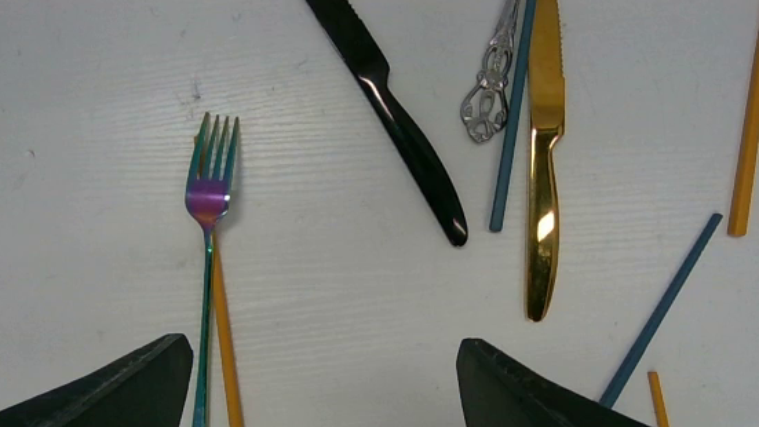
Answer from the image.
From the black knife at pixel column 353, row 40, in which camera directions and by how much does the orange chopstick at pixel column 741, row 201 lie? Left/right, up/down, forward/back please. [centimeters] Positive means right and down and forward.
21.2, 8.4, 0.6

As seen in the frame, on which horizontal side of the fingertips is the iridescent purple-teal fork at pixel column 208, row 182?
left

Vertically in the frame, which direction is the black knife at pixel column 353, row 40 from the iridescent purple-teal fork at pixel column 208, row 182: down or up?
up

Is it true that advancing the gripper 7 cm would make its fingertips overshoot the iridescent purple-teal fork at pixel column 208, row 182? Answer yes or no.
no

